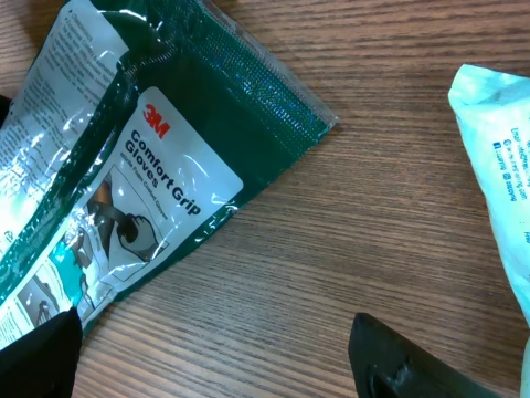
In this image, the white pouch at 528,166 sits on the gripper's right.
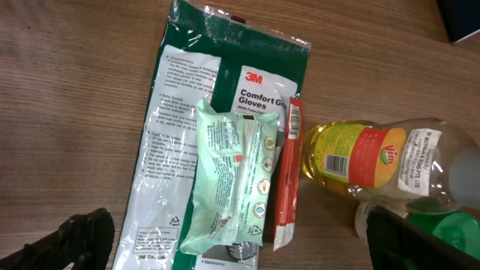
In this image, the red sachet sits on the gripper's right.
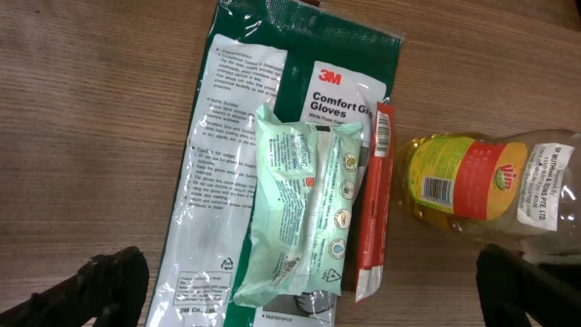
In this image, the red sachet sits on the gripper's right.
